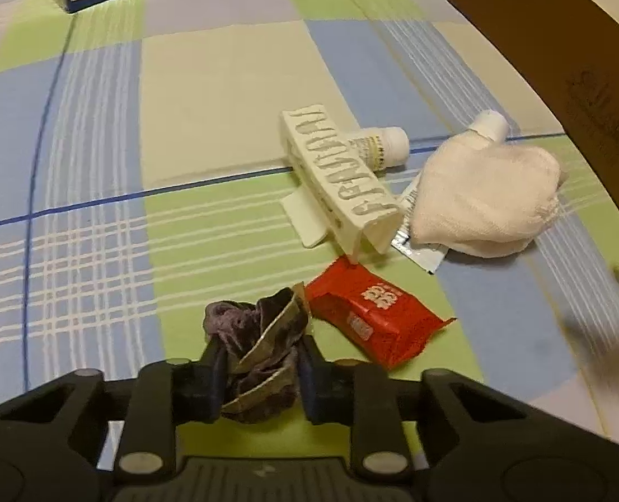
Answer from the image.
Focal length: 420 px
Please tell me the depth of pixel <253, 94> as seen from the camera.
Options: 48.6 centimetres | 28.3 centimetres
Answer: 28.3 centimetres
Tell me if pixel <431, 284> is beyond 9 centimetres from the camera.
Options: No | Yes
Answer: Yes
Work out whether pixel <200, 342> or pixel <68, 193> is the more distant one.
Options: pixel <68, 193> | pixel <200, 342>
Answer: pixel <68, 193>
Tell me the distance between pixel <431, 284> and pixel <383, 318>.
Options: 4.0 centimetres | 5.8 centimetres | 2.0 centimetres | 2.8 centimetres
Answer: 5.8 centimetres
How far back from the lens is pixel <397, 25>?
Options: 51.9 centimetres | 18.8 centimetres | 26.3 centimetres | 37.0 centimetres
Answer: 37.0 centimetres
